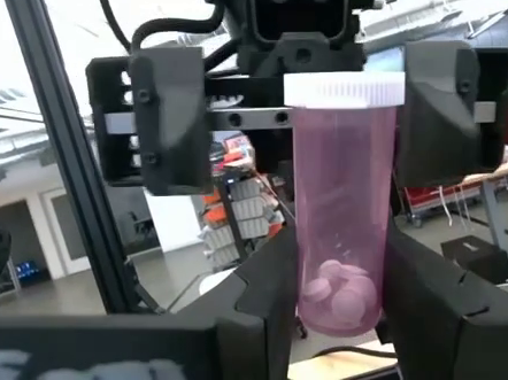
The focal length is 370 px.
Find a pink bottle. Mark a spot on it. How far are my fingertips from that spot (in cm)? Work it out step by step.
Where the fingertips would meet: pixel (334, 238), depth ~ 10.9 cm
Pink bottle: pixel (344, 103), depth ~ 8.0 cm
Ahead = object depth - fingertip depth = 8.0 - 10.9 = -2.9 cm
Right of the fingertips ~ -0.1 cm
Down from the fingertips ~ -3.4 cm
Straight-line distance = sqrt(ahead**2 + right**2 + down**2) = sqrt((-2.9)**2 + (-0.1)**2 + (-3.4)**2) = 4.5 cm
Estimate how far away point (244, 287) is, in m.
0.07
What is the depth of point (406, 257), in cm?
8.2
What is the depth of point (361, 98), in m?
0.08
